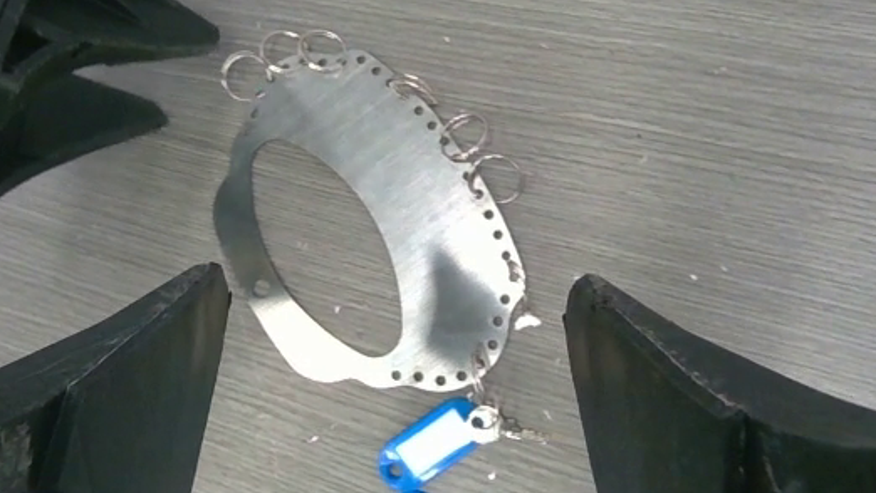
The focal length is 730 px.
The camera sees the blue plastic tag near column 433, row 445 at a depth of 12 inches.
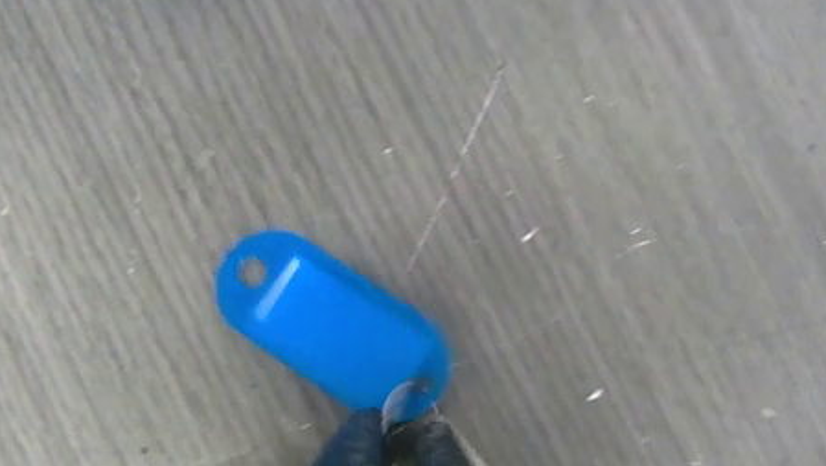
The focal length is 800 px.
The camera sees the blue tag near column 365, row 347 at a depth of 6 inches.
